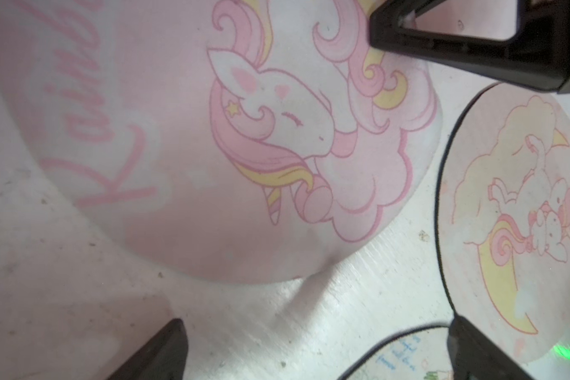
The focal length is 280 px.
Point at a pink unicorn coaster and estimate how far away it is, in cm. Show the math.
Location: (213, 112)
Endpoints: (9, 105), (437, 105)
Size in pixels = 437 − 9 = 428 px
Real size ≈ 18.2 cm
Depth = focal length × real size ÷ size in pixels = 280 × 18.2 ÷ 428 = 11.9 cm
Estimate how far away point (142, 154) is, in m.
0.10
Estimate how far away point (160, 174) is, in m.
0.10
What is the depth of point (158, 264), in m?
0.10
